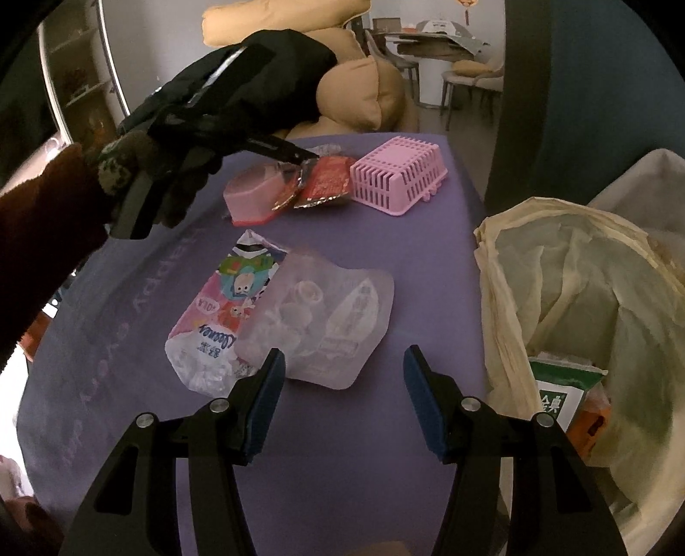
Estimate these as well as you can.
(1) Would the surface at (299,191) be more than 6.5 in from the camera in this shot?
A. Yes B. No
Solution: A
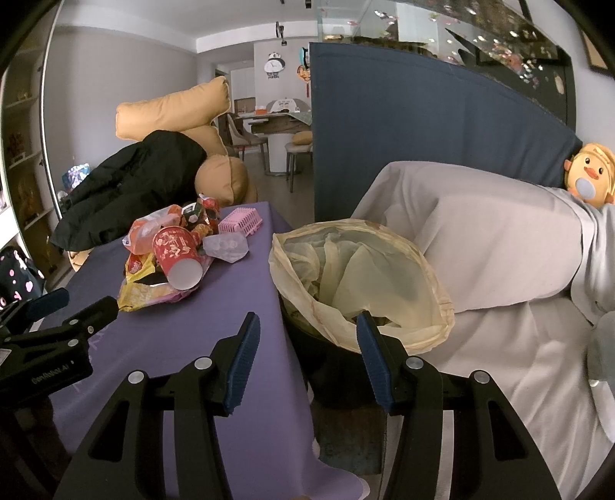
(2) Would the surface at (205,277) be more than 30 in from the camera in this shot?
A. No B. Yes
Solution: A
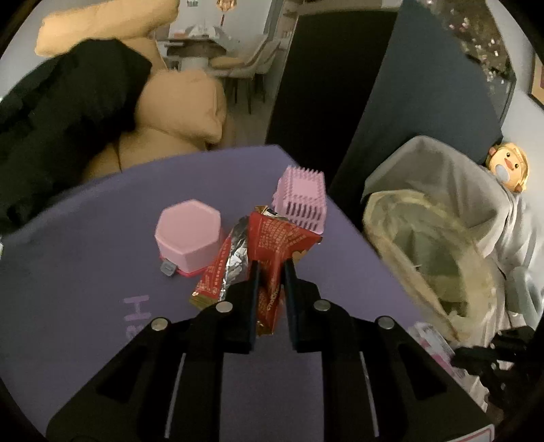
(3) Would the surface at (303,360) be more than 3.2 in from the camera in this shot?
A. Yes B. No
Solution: A
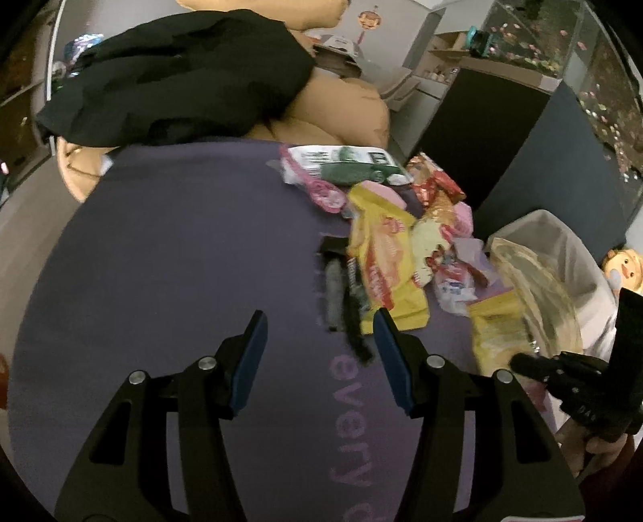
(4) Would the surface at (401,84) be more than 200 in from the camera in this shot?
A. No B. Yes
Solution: A
